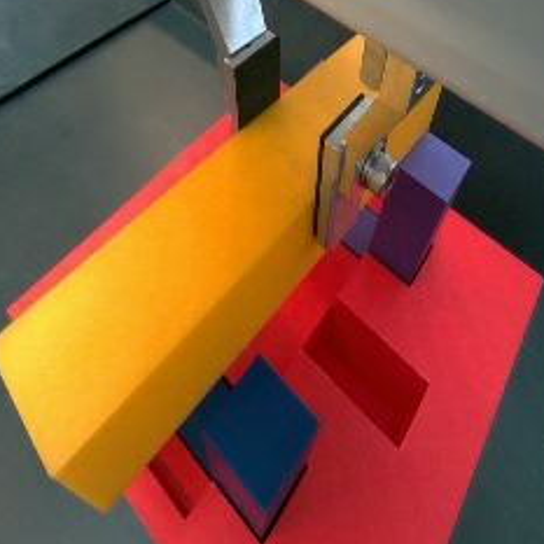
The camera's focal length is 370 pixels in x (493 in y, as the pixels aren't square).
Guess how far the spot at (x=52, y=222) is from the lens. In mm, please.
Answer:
Approximately 296 mm.
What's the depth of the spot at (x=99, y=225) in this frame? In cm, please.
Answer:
That's 29.7 cm.
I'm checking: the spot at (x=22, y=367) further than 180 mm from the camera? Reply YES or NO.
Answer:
NO.
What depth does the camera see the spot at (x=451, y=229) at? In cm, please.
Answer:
It's roughly 24.1 cm from the lens.
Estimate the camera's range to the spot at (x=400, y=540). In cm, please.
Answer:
16.3 cm or so.
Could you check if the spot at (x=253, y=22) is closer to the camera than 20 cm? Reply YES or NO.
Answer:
YES.
